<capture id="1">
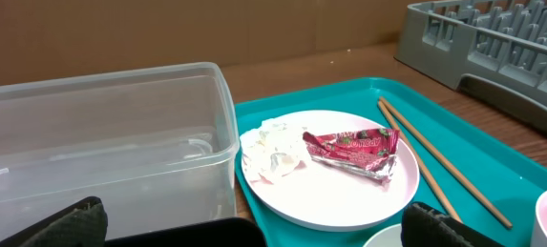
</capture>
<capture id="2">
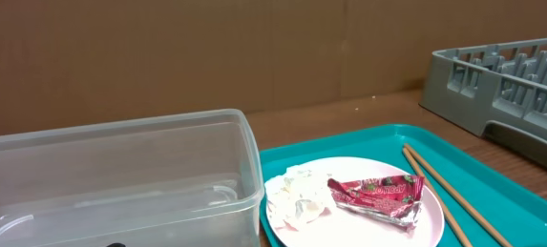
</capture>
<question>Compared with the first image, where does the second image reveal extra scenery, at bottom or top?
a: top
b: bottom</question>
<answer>a</answer>
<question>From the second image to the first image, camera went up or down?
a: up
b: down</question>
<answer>b</answer>
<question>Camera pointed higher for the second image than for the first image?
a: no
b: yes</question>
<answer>b</answer>
